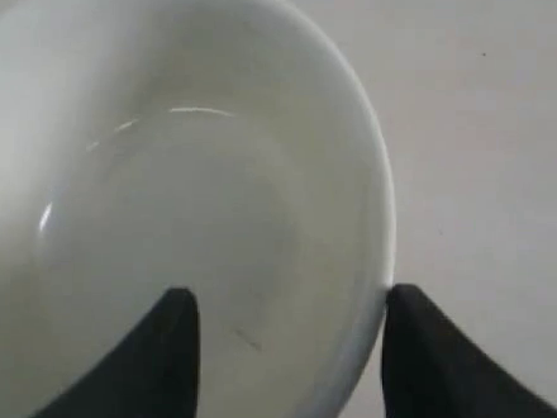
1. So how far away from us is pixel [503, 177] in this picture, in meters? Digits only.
0.165
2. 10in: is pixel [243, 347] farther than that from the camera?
no
